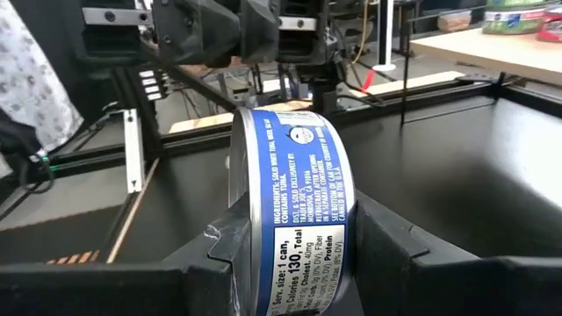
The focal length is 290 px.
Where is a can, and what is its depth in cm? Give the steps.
Location: (290, 162)
Endpoints: (249, 212), (354, 212)
Apparent size = 354 - 249 = 105 px
True size ≈ 3.3 cm
Depth = focal length · true size / apparent size = 290 · 3.3 / 105 = 9.1 cm
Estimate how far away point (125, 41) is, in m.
0.20
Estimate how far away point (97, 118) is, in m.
3.48
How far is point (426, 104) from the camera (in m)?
0.60
